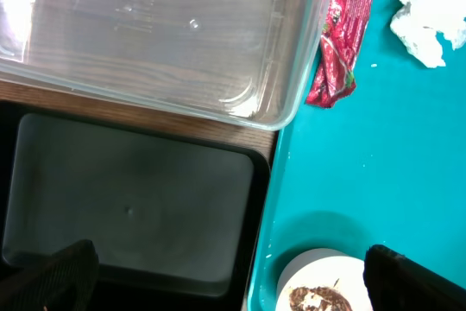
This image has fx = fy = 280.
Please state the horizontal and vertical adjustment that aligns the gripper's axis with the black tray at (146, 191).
left 9.2 cm, down 9.6 cm
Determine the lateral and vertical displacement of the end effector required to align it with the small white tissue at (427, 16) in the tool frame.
right 19.0 cm, up 7.5 cm
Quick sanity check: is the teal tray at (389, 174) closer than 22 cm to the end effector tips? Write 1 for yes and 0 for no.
0
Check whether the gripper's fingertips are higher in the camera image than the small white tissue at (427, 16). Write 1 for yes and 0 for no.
0
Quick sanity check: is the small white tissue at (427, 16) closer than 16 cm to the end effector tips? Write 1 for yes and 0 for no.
0
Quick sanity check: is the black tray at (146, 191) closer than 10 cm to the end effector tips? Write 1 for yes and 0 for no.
0
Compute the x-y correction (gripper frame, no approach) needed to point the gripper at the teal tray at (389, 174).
right 17.8 cm, down 8.4 cm
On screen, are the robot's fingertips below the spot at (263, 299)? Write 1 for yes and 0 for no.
0
